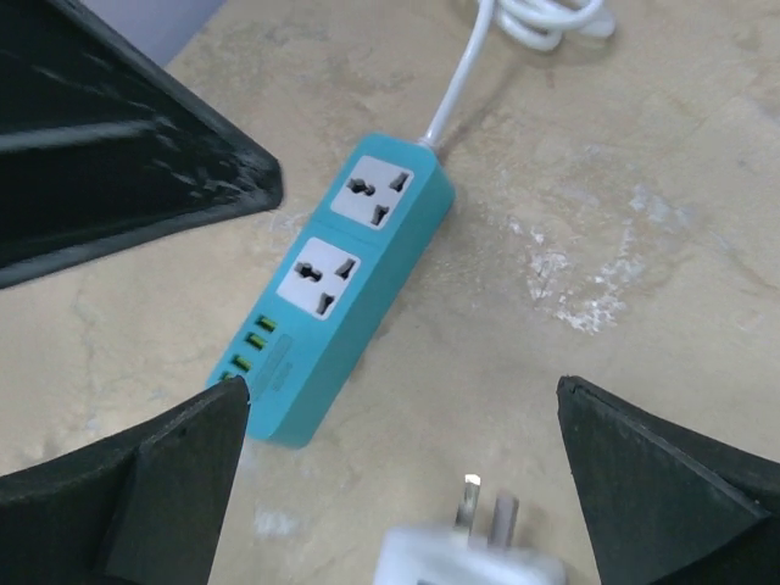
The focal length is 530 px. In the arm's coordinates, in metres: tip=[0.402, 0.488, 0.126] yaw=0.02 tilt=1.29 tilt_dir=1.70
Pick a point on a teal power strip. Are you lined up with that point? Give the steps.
Teal power strip: at (301, 340)
Spot straight below the gripper: (479, 452)
Offset right in the image ≈ -0.072 m
Offset up in the image ≈ 0.048 m
Image right, in the arm's axes = (cos(yaw), sin(yaw)) = (cos(0.02), sin(0.02)) = (1.000, 0.020)
Image up, in the arm's axes = (-sin(yaw), cos(yaw)) = (-0.020, 1.000)
Move = offset right × image right + offset up × image up = -0.072 × (1.000, 0.020) + 0.048 × (-0.020, 1.000) = (-0.073, 0.047) m
New position = tip + move = (0.402, 0.488) + (-0.073, 0.047) = (0.329, 0.535) m
Distance to move = √((-0.073)² + 0.047²) = 0.087 m
Lined up (within 0.02 m)? 0.087 ≥ 0.02, so no
